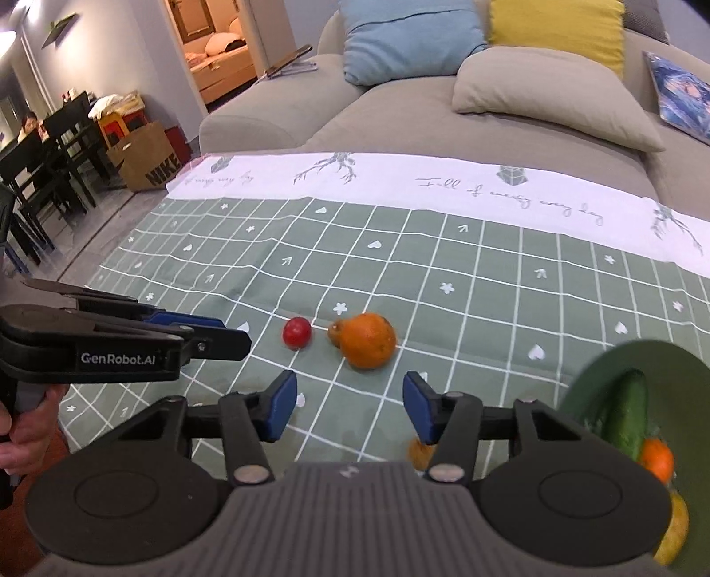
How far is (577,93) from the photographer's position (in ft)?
1.40

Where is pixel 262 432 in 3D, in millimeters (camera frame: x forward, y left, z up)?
(90, 26, -39)

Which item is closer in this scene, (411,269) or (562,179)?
(411,269)

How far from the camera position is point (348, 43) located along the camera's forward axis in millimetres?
792

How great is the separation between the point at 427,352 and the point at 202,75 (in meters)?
3.39

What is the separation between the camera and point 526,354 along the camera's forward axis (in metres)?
0.26

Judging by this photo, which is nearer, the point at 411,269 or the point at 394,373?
the point at 394,373

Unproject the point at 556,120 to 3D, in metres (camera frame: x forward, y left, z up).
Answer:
(0.467, -0.382, 0.333)

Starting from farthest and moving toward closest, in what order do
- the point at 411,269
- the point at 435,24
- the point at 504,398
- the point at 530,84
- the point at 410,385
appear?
the point at 435,24 > the point at 530,84 > the point at 411,269 > the point at 504,398 > the point at 410,385

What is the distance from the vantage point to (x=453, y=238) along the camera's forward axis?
0.36 metres

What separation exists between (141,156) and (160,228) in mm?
1444

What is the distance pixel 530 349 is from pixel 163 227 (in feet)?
1.92

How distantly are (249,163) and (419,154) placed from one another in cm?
33.2

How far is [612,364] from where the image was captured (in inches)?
6.67

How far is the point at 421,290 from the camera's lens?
0.32 m

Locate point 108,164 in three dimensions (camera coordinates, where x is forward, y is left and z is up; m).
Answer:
(2.194, 2.173, 1.202)

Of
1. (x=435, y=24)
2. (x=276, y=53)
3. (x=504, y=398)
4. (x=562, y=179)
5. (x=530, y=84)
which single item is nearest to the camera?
(x=504, y=398)

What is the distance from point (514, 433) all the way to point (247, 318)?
0.31 metres

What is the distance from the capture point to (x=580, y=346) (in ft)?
0.81

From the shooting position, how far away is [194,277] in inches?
16.02

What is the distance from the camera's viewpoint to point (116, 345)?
101mm

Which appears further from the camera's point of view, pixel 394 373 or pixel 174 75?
pixel 174 75

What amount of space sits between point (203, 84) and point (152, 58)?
1.23 metres
